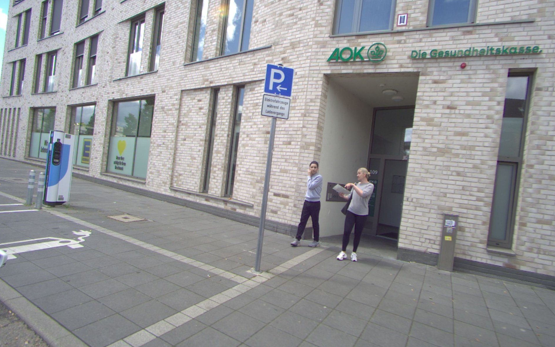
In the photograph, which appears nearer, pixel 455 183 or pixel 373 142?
pixel 455 183

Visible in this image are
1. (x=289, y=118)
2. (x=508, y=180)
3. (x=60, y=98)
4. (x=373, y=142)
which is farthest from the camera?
(x=60, y=98)

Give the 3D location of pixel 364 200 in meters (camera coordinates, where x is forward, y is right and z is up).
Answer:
(5.25, 1.59, -0.47)

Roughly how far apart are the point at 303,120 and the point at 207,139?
3624 mm

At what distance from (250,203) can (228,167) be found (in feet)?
4.87

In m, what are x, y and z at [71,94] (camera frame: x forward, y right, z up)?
(16.09, -11.37, 4.16)

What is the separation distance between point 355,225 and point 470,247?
7.41ft

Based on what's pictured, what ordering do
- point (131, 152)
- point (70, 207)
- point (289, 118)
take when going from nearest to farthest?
point (289, 118) < point (70, 207) < point (131, 152)

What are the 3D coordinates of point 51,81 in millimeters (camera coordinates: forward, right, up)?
(18449, -14288, 5595)

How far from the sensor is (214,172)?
8716 mm

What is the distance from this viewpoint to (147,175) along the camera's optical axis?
10799mm

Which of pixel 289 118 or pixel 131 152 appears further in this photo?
pixel 131 152

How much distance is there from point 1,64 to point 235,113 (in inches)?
998

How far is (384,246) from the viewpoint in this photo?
23.7ft

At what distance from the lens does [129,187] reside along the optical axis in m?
11.7

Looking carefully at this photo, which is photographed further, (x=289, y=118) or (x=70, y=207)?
(x=70, y=207)

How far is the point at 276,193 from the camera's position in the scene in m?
7.19

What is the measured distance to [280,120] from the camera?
4.26m

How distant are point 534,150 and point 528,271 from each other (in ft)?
6.83

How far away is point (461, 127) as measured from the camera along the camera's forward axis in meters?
5.62

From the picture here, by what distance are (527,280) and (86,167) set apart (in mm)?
17224

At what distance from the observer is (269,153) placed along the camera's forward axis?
7425mm

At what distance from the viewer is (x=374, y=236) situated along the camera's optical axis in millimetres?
8617
